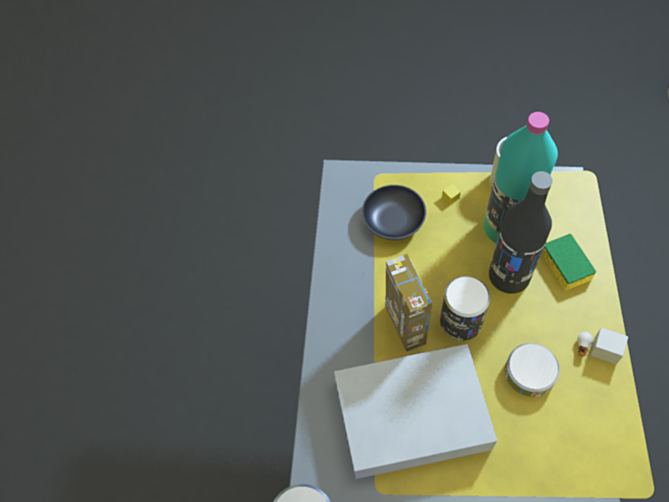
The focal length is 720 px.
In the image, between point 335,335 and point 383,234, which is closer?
point 335,335

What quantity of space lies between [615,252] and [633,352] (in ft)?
1.100

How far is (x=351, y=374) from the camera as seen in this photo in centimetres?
117.4

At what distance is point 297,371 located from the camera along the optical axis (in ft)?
6.975

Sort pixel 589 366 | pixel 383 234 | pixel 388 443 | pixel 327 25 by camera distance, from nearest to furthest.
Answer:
pixel 388 443 < pixel 589 366 < pixel 383 234 < pixel 327 25

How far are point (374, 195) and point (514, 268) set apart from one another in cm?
31.5

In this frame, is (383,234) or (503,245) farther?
(383,234)

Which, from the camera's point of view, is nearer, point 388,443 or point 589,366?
point 388,443

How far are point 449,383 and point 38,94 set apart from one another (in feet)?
7.180

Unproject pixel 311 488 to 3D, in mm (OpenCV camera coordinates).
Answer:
(-26, 272, 823)

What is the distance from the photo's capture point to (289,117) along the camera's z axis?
8.526 ft

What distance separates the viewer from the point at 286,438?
2.029 m

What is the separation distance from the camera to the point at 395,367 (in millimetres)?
1176

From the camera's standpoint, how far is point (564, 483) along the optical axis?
1.126m

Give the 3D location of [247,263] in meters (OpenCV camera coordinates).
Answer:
(-0.281, 0.039, 2.314)

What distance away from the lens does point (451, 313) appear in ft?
3.841

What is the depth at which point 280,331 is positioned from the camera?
7.187 ft

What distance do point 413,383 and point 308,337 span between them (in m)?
0.215

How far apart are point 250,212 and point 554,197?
124.4cm

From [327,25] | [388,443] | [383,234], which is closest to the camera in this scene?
[388,443]

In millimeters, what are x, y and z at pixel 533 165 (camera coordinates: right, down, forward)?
(312, -134, 1125)

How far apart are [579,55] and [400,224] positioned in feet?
5.446

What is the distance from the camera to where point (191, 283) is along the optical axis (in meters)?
2.289
